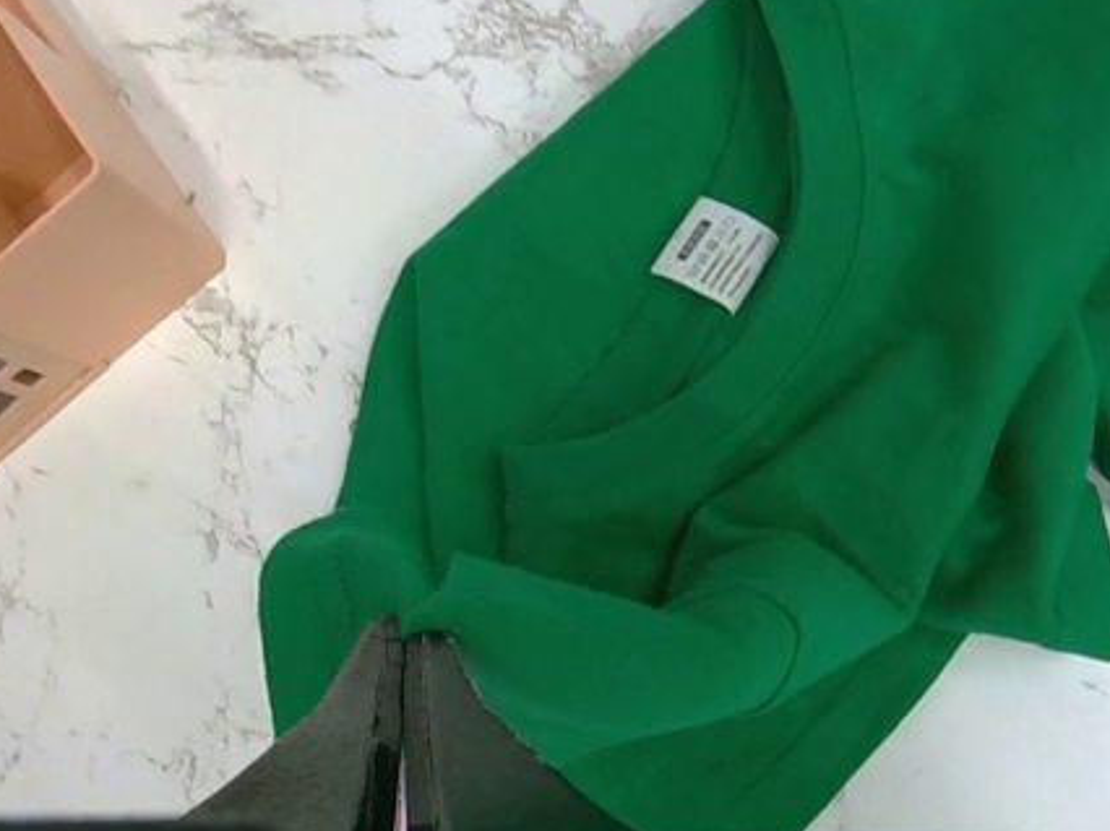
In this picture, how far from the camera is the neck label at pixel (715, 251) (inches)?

13.1

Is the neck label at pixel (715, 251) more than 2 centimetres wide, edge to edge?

yes

